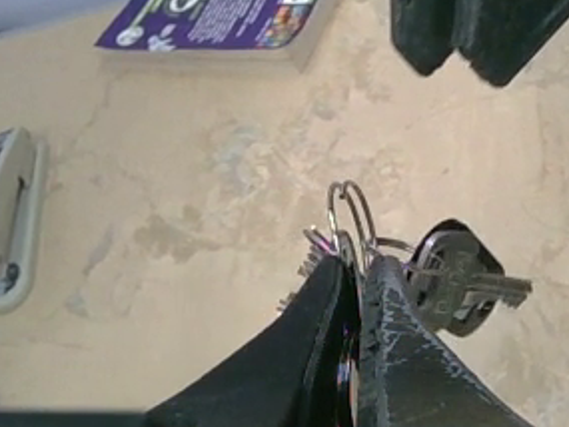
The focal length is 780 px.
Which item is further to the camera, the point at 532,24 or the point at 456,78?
the point at 456,78

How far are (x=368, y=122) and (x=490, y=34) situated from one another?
1.332ft

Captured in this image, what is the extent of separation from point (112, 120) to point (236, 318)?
9.54 inches

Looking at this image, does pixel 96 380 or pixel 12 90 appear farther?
pixel 12 90

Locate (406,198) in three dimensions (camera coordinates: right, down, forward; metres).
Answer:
(0.079, -0.010, 0.497)

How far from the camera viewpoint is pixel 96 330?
546 mm

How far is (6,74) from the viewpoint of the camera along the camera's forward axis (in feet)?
2.53

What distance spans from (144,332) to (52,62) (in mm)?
335

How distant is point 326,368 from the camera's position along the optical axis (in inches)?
3.77

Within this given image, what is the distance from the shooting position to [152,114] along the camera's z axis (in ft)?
2.13

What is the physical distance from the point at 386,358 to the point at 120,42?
2.061 ft

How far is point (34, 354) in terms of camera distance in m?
0.56

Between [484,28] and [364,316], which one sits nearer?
[364,316]

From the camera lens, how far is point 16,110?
28.70 inches

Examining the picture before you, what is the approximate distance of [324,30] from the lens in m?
0.62

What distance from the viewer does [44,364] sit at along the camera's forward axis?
1.796ft

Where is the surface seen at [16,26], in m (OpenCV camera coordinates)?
(-0.277, -0.197, 0.848)

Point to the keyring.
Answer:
[348, 206]
